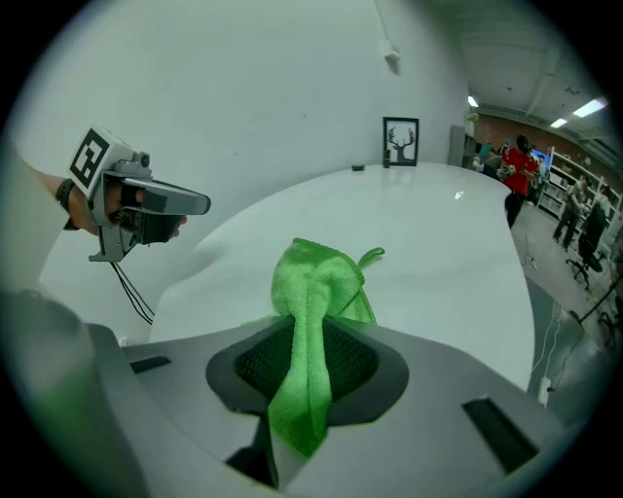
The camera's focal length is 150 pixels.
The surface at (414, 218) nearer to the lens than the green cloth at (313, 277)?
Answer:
No.
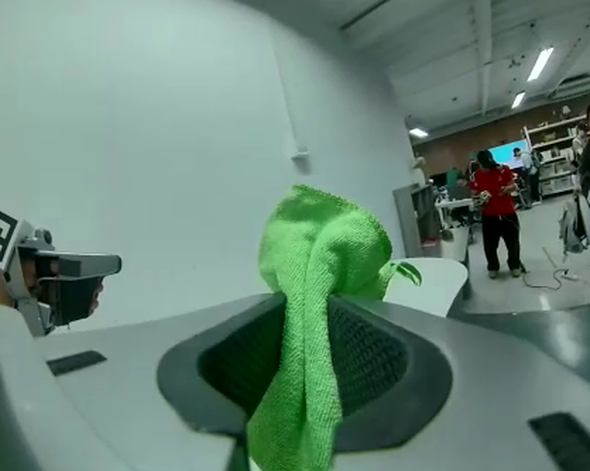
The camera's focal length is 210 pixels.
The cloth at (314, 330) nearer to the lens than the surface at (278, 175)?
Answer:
Yes.
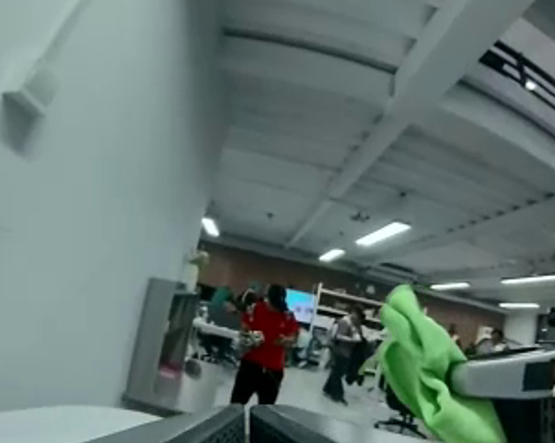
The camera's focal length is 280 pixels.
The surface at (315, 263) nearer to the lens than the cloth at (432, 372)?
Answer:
No.
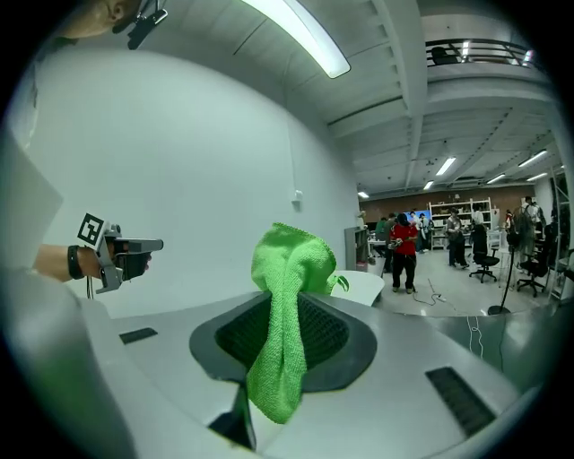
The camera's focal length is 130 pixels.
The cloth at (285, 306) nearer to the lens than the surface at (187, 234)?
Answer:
Yes.
